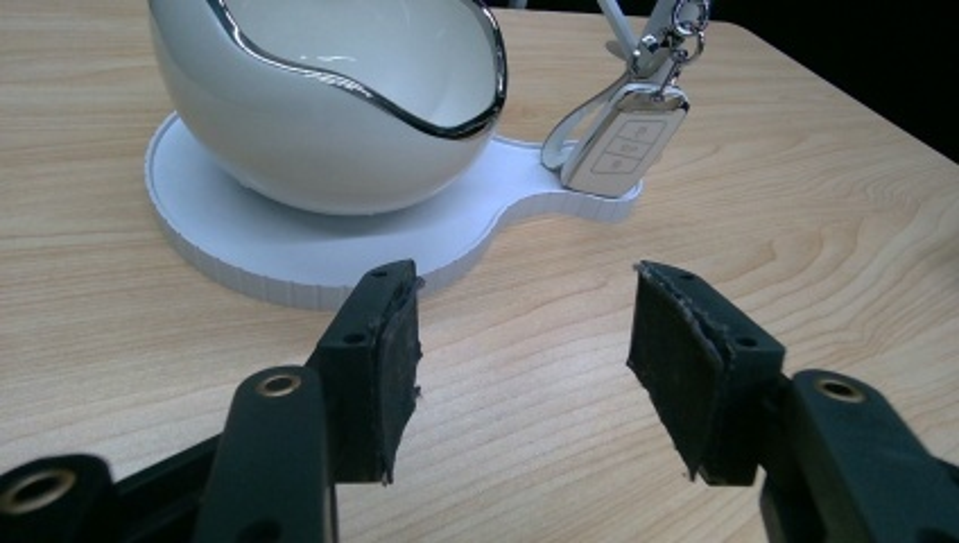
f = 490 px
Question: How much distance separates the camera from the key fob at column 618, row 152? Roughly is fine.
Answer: 25 centimeters.

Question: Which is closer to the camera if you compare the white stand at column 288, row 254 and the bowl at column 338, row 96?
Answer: That's the bowl.

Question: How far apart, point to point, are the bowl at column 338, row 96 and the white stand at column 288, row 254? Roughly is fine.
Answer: Roughly 8 centimeters in a straight line.

